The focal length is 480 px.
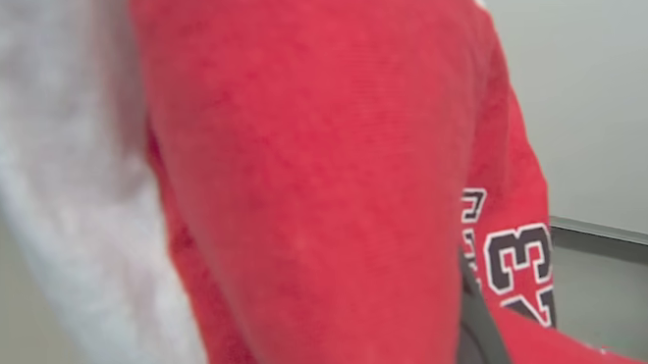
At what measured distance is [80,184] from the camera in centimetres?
6.8

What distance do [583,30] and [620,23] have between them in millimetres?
37

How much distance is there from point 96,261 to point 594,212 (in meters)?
0.68

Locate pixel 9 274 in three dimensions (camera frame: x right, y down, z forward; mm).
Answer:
(-457, 136, 774)

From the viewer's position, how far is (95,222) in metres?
0.07

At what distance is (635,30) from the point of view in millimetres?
461

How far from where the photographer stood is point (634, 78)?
49.0cm

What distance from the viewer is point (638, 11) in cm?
44.9

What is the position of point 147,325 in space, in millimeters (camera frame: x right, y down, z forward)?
(-24, 20, 70)

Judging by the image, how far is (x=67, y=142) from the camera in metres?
0.07

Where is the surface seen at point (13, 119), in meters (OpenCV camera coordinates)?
(-0.037, -0.007, 0.064)

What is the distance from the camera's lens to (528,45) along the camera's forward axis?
52.0 centimetres

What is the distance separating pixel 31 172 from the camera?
0.215ft

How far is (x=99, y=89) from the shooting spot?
0.220 ft

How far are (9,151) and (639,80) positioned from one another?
0.59m
